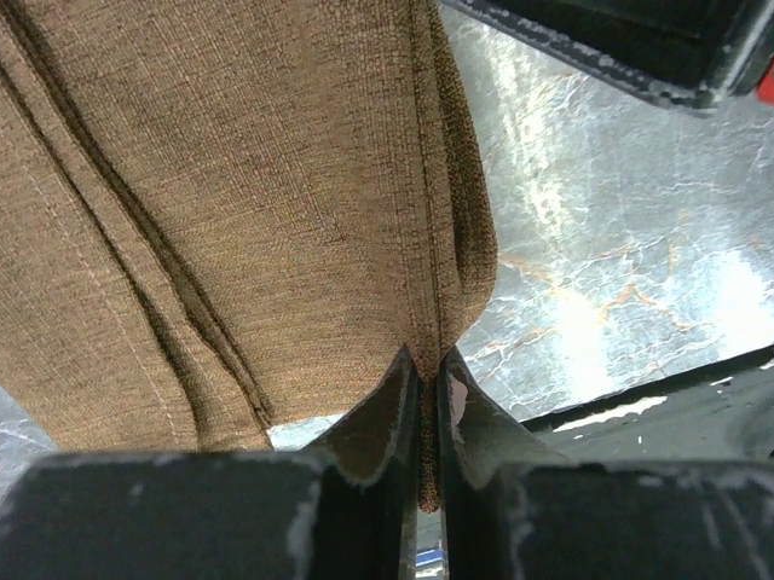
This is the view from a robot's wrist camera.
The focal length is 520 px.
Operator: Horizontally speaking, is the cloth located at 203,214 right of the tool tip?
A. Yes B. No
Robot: B. No
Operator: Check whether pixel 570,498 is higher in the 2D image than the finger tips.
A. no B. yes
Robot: A. no
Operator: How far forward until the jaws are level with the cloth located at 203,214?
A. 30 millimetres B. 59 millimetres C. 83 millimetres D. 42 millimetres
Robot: A. 30 millimetres
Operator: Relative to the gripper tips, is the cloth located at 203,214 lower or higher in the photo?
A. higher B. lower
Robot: A. higher
